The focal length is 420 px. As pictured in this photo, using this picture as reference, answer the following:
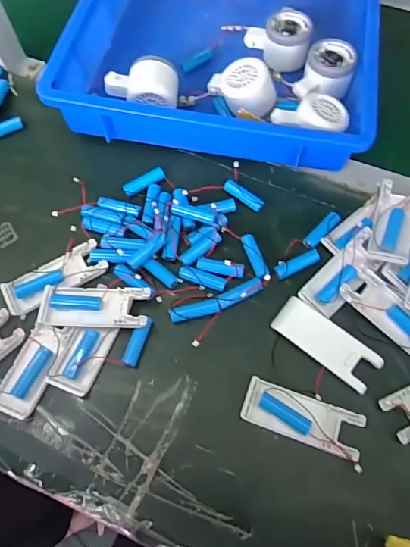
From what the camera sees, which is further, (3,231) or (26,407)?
(3,231)

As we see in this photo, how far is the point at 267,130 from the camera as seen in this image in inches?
17.74

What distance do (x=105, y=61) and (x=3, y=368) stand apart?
1.355 ft

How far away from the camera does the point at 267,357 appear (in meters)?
0.413

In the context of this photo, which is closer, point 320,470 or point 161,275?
point 320,470

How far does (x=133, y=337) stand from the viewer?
42.5 centimetres

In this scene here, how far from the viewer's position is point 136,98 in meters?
0.491

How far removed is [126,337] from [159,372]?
0.048m

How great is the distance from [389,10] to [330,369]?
34.22 inches

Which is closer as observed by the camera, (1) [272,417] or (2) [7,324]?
(1) [272,417]

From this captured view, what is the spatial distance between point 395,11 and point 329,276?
2.552 ft

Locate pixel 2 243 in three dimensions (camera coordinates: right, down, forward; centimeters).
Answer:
(-22.5, -3.4, 47.8)

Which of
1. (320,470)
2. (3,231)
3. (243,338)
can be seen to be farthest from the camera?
(3,231)

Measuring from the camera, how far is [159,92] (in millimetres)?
488

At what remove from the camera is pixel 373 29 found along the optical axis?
0.487m

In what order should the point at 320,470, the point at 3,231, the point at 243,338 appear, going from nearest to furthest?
the point at 320,470 < the point at 243,338 < the point at 3,231

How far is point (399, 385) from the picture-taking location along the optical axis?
402mm

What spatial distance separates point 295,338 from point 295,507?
0.474 ft

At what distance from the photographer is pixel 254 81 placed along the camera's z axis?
0.468 metres

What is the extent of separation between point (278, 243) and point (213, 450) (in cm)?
21.9

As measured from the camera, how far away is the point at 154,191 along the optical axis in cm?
48.7

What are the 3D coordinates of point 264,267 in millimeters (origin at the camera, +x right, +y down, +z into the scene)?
(62, -6, 442)

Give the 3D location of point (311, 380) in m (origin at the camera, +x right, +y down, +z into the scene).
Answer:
(0.102, 0.102, 0.407)
